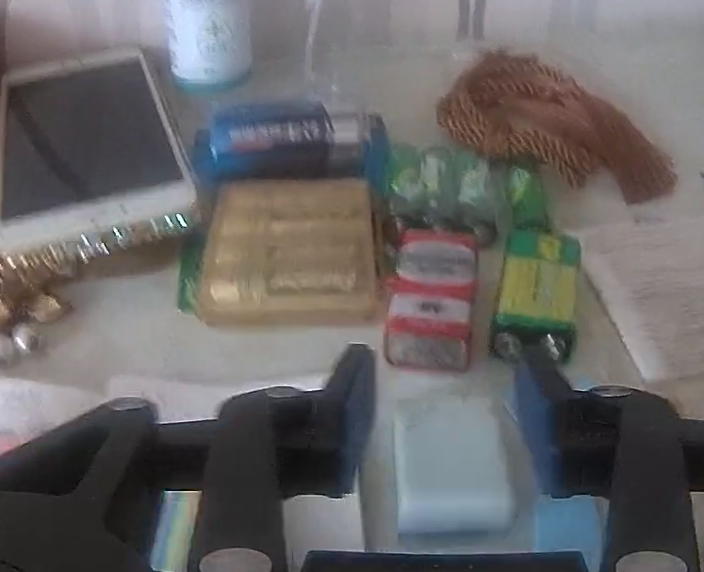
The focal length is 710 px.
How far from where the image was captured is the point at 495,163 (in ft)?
0.901

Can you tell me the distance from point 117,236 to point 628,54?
0.972 feet

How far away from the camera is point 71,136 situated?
0.272 m

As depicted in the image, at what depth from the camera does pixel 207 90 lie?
316 mm

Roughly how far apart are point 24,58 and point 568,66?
0.967 feet

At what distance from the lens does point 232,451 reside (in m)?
0.092

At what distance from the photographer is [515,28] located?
38.5 cm

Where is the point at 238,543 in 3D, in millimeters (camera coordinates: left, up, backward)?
(13, -28, -72)

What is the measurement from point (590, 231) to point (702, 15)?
260 millimetres

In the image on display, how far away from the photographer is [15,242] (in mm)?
220

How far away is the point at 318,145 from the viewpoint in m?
0.260

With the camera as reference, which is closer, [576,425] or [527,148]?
[576,425]

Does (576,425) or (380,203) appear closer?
(576,425)

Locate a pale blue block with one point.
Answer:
[452,470]

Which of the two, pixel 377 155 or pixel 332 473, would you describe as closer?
pixel 332 473

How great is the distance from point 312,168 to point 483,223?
0.068m

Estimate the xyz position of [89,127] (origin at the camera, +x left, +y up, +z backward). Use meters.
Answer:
(0.112, 0.063, -0.277)

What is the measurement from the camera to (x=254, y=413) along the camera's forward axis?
10.4 centimetres
